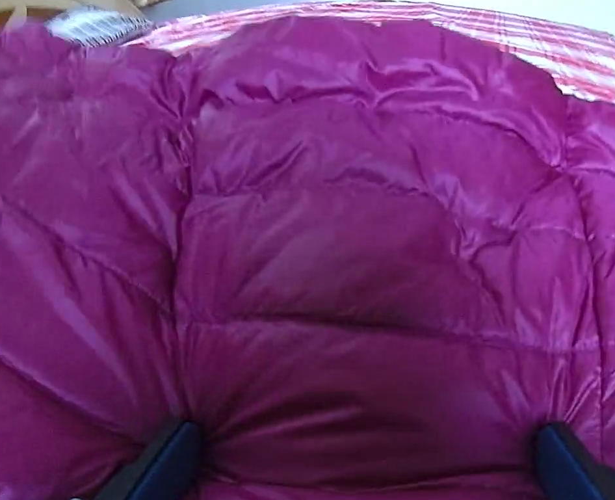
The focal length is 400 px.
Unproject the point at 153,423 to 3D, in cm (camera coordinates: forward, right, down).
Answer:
(10.0, -4.6, 4.7)

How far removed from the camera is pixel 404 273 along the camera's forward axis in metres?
0.108

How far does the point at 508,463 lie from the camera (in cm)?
8.0

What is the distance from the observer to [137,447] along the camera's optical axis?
9.6cm

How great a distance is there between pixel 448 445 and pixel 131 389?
0.089 m

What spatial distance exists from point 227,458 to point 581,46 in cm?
81.0

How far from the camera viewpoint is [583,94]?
302mm

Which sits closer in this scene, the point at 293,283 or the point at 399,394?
the point at 399,394

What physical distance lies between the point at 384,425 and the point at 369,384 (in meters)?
0.011

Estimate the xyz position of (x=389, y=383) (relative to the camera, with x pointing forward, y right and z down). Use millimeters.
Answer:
(92, 20, 33)

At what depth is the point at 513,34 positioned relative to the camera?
0.563 meters

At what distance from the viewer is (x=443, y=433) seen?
8.5 centimetres

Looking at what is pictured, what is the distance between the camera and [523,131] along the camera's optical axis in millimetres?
141

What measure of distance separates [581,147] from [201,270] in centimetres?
15.7

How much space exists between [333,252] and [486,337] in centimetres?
4.9

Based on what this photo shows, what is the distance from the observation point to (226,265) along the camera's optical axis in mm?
119

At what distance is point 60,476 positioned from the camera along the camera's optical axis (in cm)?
8.0

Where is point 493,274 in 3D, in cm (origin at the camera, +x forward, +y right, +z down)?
(10.8, 5.4, 0.6)

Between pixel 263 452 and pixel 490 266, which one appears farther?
pixel 490 266

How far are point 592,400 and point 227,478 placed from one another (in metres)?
0.103
